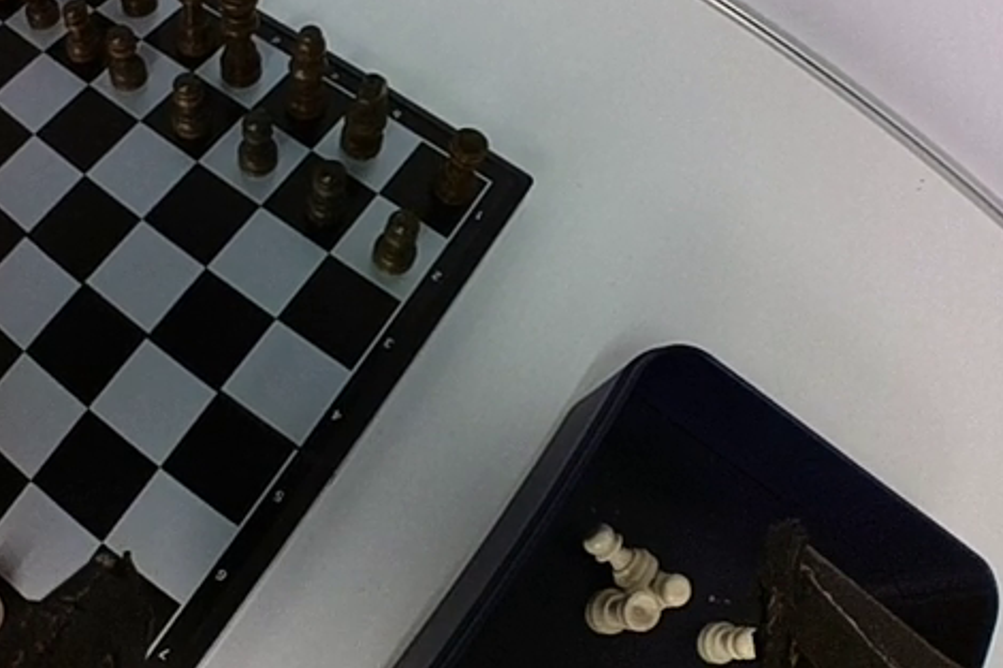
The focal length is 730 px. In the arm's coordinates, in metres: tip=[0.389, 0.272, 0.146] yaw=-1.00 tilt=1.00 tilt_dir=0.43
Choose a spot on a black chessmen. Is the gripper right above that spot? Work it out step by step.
Black chessmen: pixel (240, 20)
Spot straight below the gripper: (357, 609)
Offset right in the image ≈ -0.056 m
Offset up in the image ≈ 0.199 m
Image right, in the arm's axes = (cos(yaw), sin(yaw)) = (cos(-1.00), sin(-1.00)) = (0.540, -0.841)
Image up, in the arm's axes = (-sin(yaw), cos(yaw)) = (0.841, 0.540)
Move = offset right * image right + offset up * image up = -0.056 * (0.540, -0.841) + 0.199 * (0.841, 0.540) = (0.137, 0.155) m
Target = tip + move = (0.389, 0.272) + (0.137, 0.155) = (0.526, 0.427) m
Distance to move = sqrt(0.137^2 + 0.155^2) = 0.207 m
Lined up (within 0.02 m)? 0.207 >= 0.02, so no
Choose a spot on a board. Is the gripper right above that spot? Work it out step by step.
Board: pixel (88, 340)
Spot straight below the gripper: (357, 609)
Offset right in the image ≈ -0.096 m
Offset up in the image ≈ 0.082 m
Image right, in the arm's axes = (cos(yaw), sin(yaw)) = (cos(-1.00), sin(-1.00)) = (0.540, -0.841)
Image up, in the arm's axes = (-sin(yaw), cos(yaw)) = (0.841, 0.540)
Move = offset right * image right + offset up * image up = -0.096 * (0.540, -0.841) + 0.082 * (0.841, 0.540) = (0.017, 0.125) m
Target = tip + move = (0.389, 0.272) + (0.017, 0.125) = (0.406, 0.397) m
Distance to move = sqrt(0.017^2 + 0.125^2) = 0.126 m
Lined up (within 0.02 m)? 0.126 >= 0.02, so no
